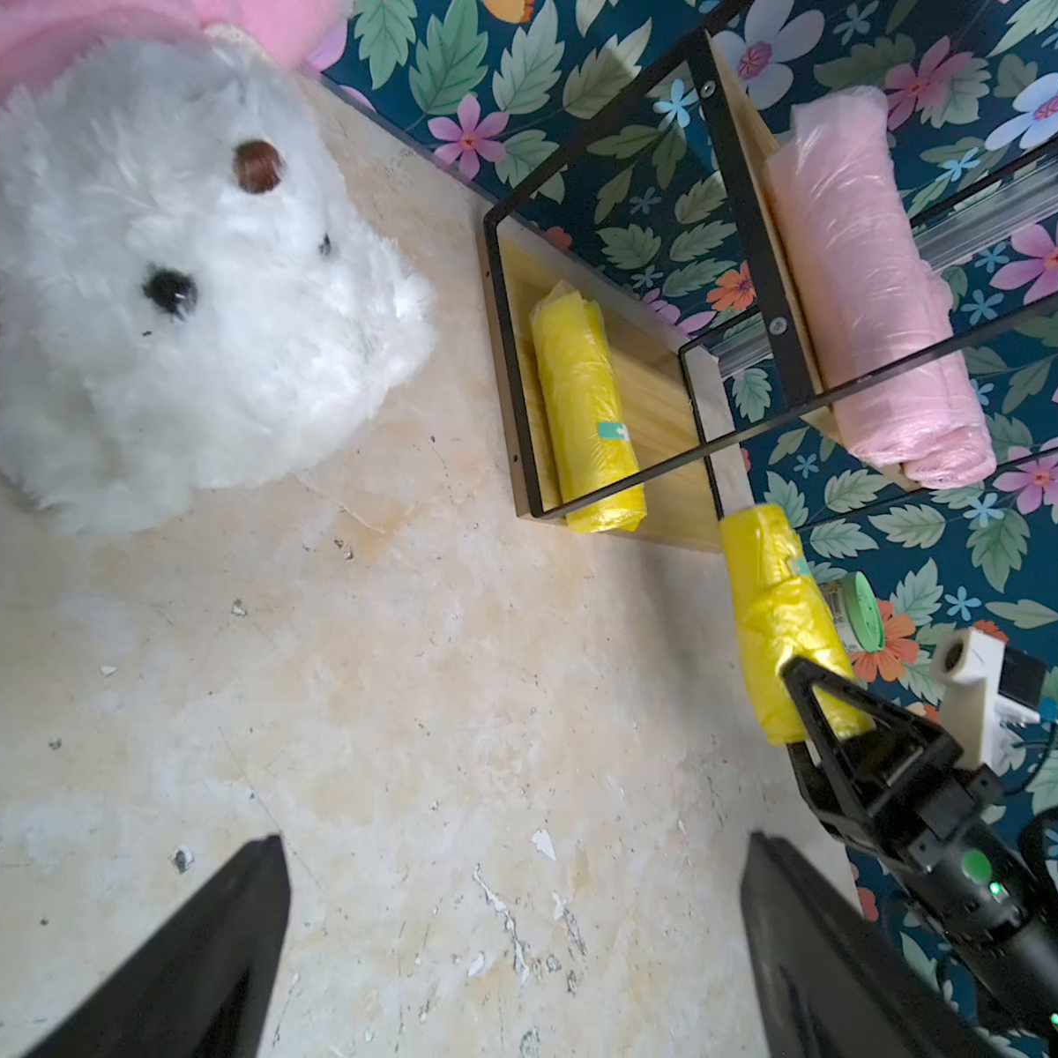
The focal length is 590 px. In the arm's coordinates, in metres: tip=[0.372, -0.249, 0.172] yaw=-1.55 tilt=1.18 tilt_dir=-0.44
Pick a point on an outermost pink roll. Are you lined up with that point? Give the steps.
Outermost pink roll: at (875, 299)
Spot straight below the gripper: (169, 879)
Gap right in the image ≈ 0.160 m
Gap up in the image ≈ 0.211 m
Image right, in the arm's axes = (cos(yaw), sin(yaw)) = (cos(-1.55), sin(-1.55)) = (0.021, -1.000)
Image up, in the arm's axes = (-sin(yaw), cos(yaw)) = (1.000, 0.021)
Move = gap right · image right + gap up · image up = 0.160 · (0.021, -1.000) + 0.211 · (1.000, 0.021) = (0.214, -0.156) m
Target = tip + move = (0.372, -0.249) + (0.214, -0.156) = (0.586, -0.405) m
Distance to move = √(0.214² + (-0.156)²) = 0.265 m
Lined up (within 0.02 m)? 0.265 ≥ 0.02, so no
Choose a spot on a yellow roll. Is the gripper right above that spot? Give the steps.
Yellow roll: at (781, 611)
Spot straight below the gripper: (169, 879)
Gap right in the image ≈ 0.256 m
Gap up in the image ≈ 0.128 m
Image right, in the arm's axes = (cos(yaw), sin(yaw)) = (cos(-1.55), sin(-1.55)) = (0.021, -1.000)
Image up, in the arm's axes = (-sin(yaw), cos(yaw)) = (1.000, 0.021)
Move = gap right · image right + gap up · image up = 0.256 · (0.021, -1.000) + 0.128 · (1.000, 0.021) = (0.133, -0.253) m
Target = tip + move = (0.372, -0.249) + (0.133, -0.253) = (0.505, -0.502) m
Distance to move = √(0.133² + (-0.253)²) = 0.286 m
Lined up (within 0.02 m)? 0.286 ≥ 0.02, so no
